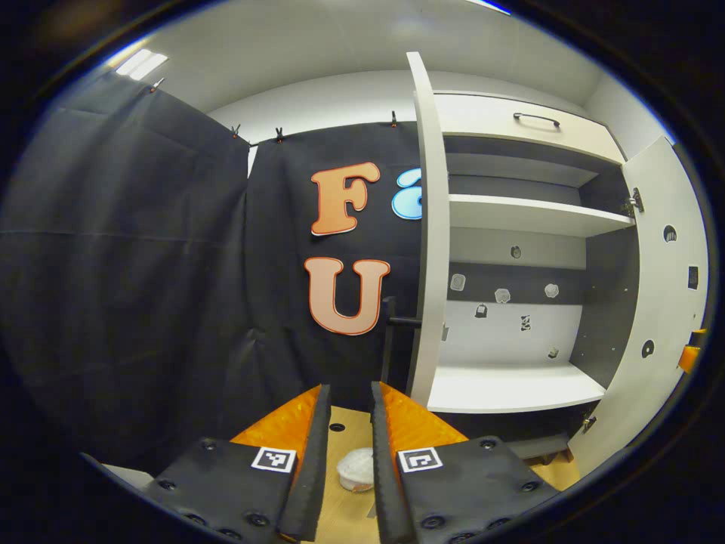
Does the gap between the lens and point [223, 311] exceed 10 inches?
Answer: Yes
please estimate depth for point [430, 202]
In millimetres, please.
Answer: Around 169 millimetres.
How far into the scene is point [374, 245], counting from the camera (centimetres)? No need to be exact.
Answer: Looks like 84 centimetres.
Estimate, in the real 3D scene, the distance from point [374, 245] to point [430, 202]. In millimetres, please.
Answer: ~673 millimetres
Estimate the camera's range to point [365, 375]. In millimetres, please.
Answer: 879 millimetres from the camera.
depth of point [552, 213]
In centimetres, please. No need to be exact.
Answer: Maybe 36 centimetres.
